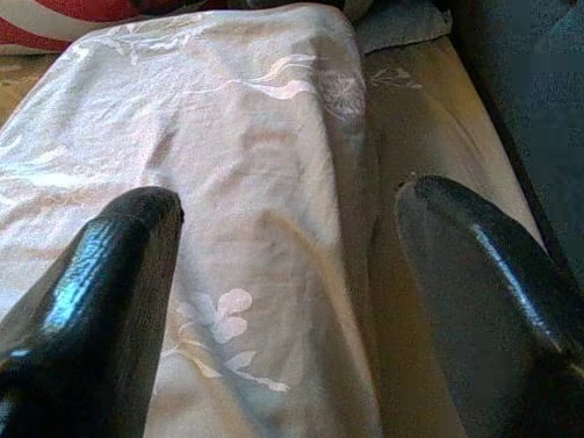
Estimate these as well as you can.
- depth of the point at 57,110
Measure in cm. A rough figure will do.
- 45 cm.
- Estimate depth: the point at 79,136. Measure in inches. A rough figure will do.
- 16 in.
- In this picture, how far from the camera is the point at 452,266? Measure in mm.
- 80 mm.
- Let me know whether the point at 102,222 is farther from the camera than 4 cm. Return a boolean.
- True
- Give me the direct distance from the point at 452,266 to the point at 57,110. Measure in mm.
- 459 mm.
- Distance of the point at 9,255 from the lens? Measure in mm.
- 323 mm.
